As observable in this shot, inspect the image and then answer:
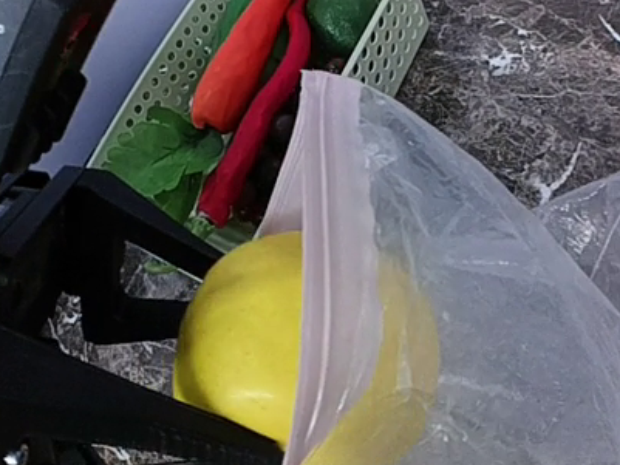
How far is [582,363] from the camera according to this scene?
268 mm

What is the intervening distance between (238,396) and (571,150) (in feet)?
1.032

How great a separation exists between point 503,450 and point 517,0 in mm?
355

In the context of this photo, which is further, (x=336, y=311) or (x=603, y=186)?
(x=603, y=186)

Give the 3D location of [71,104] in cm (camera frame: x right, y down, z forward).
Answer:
(-5.8, -3.2, 11.8)

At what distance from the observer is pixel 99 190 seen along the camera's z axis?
16.9 centimetres

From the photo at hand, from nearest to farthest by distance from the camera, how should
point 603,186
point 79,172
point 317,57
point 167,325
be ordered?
point 79,172, point 167,325, point 603,186, point 317,57

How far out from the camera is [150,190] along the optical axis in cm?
34.4

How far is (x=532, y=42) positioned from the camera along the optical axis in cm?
38.4

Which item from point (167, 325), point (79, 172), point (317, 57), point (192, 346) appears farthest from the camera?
point (317, 57)

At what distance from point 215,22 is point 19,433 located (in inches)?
18.50

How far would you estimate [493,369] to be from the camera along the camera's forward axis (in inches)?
10.82

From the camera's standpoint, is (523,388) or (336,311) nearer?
(336,311)

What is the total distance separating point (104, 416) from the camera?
0.099m

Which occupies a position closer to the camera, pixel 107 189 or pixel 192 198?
pixel 107 189

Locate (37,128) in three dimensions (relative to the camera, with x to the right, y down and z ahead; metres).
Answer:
(-0.062, -0.024, 0.109)

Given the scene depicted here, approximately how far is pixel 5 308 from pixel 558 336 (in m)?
0.272

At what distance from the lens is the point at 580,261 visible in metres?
0.301

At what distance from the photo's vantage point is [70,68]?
4.22 inches

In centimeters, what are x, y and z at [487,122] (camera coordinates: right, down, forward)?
(13.3, -8.2, 37.7)

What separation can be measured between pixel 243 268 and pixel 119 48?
57.7 cm

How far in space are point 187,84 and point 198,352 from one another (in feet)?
1.355

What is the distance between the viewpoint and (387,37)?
383mm
